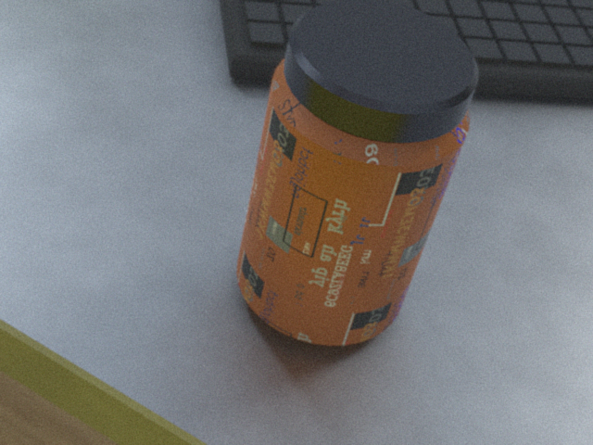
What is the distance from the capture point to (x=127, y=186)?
0.41 meters

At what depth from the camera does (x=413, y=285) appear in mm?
393

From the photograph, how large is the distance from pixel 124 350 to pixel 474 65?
156 millimetres

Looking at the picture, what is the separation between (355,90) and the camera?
286mm

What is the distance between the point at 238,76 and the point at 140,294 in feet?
0.48

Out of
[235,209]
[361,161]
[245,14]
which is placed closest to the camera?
[361,161]

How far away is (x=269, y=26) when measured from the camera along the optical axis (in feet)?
1.57

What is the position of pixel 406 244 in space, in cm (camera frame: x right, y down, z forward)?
(3.7, 0.7, 32.7)

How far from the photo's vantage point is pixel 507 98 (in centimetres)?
50.1

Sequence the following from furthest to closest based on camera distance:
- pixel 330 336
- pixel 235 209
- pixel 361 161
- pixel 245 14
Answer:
1. pixel 245 14
2. pixel 235 209
3. pixel 330 336
4. pixel 361 161

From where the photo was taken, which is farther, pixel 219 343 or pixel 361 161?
pixel 219 343

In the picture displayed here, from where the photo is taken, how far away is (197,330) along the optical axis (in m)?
0.36

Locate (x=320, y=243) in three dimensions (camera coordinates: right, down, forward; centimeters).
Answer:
(0.8, 0.7, 32.1)

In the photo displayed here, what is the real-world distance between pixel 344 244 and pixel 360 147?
1.52 inches

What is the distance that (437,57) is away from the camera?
30.6 cm

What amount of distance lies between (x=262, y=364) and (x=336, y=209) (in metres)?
0.07

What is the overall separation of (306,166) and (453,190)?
0.499ft

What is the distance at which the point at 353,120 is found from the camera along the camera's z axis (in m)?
0.29

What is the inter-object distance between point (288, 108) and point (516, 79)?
0.23 meters

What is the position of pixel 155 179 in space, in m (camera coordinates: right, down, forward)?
(-0.060, -0.018, 0.411)

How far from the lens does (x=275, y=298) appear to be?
0.35 meters
